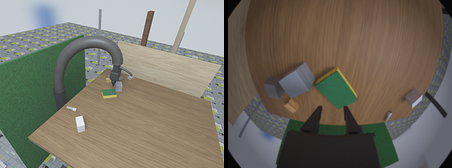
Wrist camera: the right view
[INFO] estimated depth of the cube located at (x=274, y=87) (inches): 6
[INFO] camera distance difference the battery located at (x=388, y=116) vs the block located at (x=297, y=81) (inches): 6
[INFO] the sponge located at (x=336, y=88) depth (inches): 7
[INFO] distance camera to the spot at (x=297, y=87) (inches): 6
